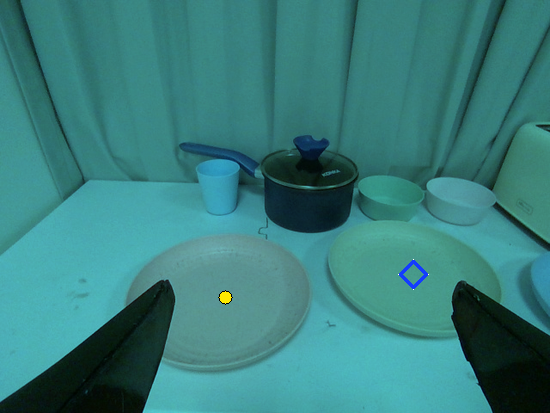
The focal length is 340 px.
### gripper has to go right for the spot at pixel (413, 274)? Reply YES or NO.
YES

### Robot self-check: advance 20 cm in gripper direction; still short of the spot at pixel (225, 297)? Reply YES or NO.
YES

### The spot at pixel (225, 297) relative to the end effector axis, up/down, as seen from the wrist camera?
down 25.0 cm

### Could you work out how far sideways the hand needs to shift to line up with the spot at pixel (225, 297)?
left 7.3 cm

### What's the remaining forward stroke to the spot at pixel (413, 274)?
29.9 cm

